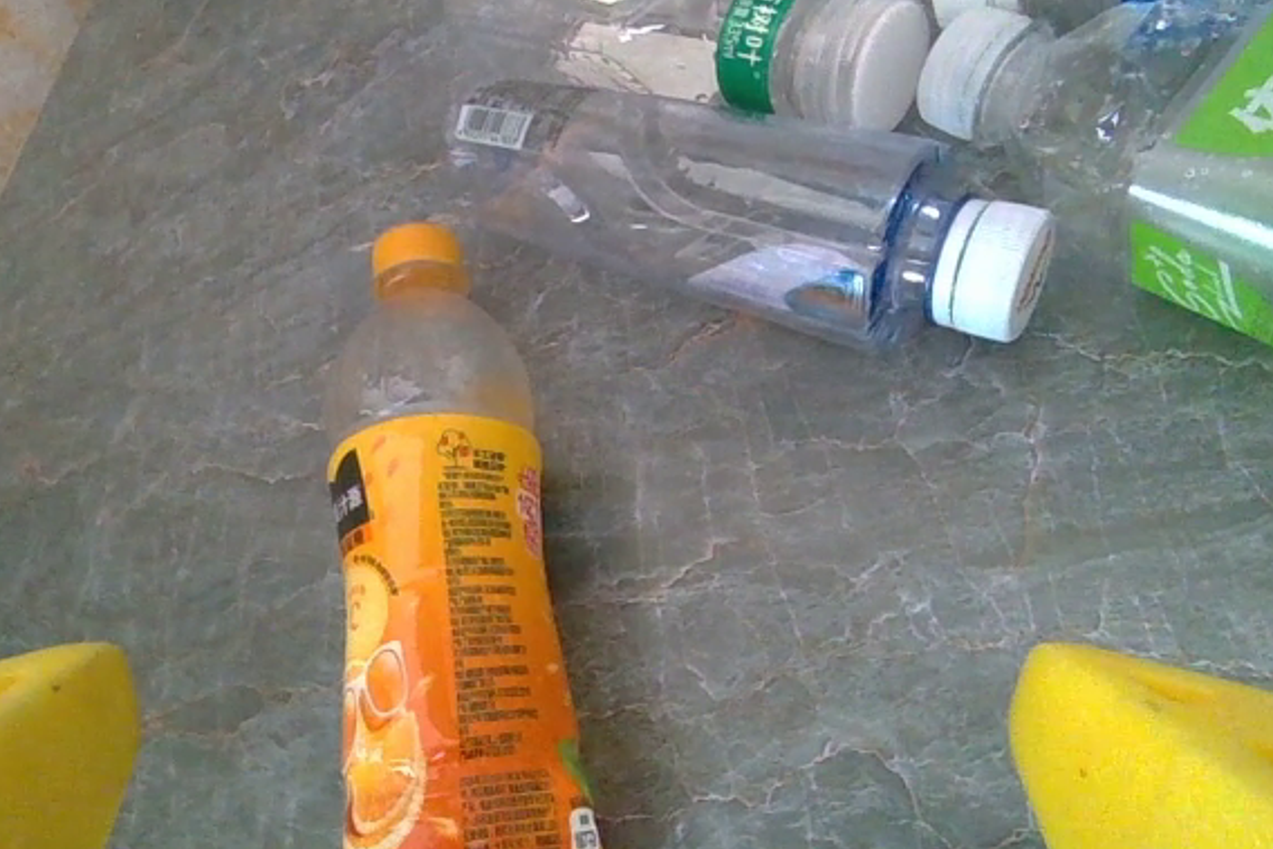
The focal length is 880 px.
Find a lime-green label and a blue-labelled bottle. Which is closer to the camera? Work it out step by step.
Lime-green label: pixel (1238, 117), depth ≈ 16.7 cm
Blue-labelled bottle: pixel (834, 234), depth ≈ 20.9 cm
Comparison: 16.7 < 20.9
Answer: lime-green label
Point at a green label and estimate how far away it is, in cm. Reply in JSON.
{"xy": [765, 3], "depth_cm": 24.7}
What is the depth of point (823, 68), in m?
0.236
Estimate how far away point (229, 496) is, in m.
0.355
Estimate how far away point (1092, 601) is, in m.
0.197
